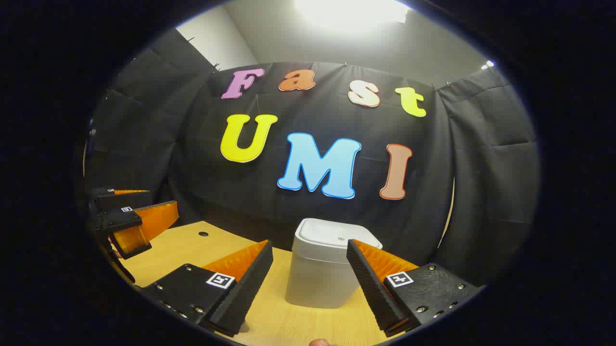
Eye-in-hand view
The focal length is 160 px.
direct distance the desktop located at 192,247–the spot at pixel 229,115 ... 0.774 metres
spatial distance the spot at pixel 430,228 to the white garbage bin located at 321,269 ... 0.708 metres
3D dist the spot at pixel 221,265 to the spot at pixel 257,148 ... 0.660 metres
camera range to the white garbage bin located at 321,269 ... 0.235 metres
est. distance the spot at pixel 367,250 to the spot at pixel 240,233 ... 0.763 metres
the spot at pixel 257,148 camera distance ... 0.672 metres
the spot at pixel 430,228 vs the desktop located at 192,247 nearer ... The desktop located at 192,247
the spot at pixel 221,265 range from camera ... 0.080 metres
